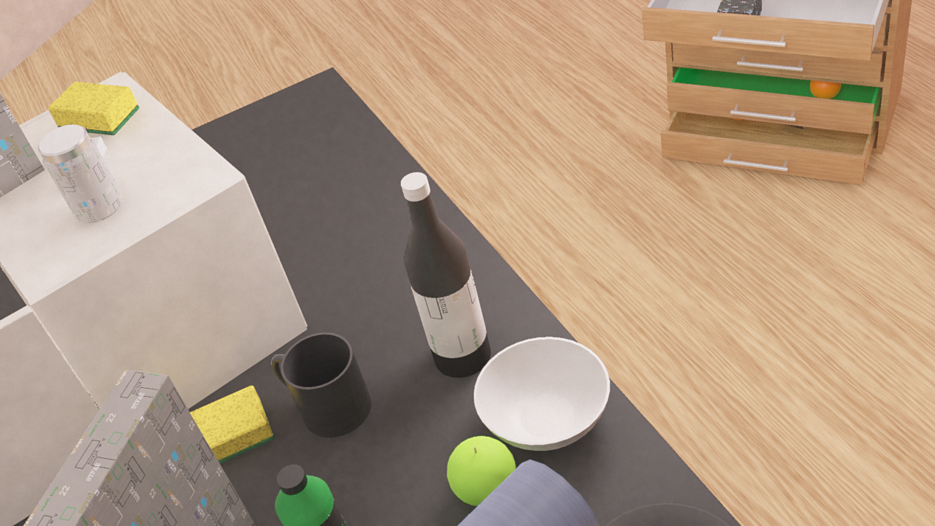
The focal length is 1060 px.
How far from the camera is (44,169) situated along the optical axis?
1392mm

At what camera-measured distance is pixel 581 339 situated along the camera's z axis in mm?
2481

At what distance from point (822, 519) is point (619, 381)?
1.734 ft

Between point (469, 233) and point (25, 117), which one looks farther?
point (25, 117)

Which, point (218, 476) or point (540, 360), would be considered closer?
point (218, 476)

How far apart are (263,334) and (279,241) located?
0.234 metres

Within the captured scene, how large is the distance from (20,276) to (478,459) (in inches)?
22.57

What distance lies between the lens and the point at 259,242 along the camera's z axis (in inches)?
53.53

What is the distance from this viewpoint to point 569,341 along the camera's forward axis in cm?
130.7

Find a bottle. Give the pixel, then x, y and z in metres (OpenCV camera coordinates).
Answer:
[443, 286], at (-0.029, 0.028, 1.256)

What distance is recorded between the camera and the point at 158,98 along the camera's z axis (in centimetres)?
358.9

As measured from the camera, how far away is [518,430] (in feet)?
4.223

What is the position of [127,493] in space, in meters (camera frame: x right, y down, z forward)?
(-0.327, 0.222, 1.021)

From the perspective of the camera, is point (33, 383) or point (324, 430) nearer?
point (33, 383)

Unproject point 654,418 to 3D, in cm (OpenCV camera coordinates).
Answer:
(40.1, 33.5, 228.3)

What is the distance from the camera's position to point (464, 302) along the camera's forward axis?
1288mm

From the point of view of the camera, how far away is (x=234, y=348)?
1.418 metres

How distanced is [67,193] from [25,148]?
15.5 cm

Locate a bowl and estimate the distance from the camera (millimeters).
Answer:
(542, 393), 1323 millimeters
